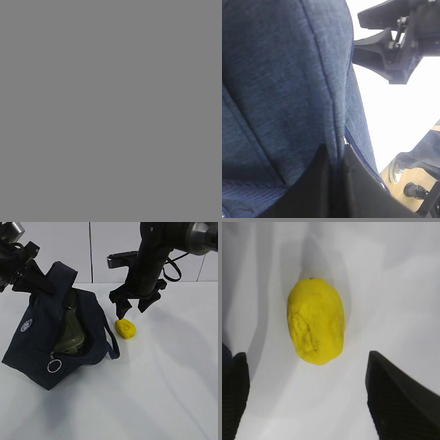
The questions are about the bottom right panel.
How far is the lemon at (316,321) displaced sideways from the gripper fingers? A rough figure will do.
1 centimetre to the right
In the direction the gripper is pointing, how far off is the lemon at (316,321)? A rough figure will do.
about 6 centimetres
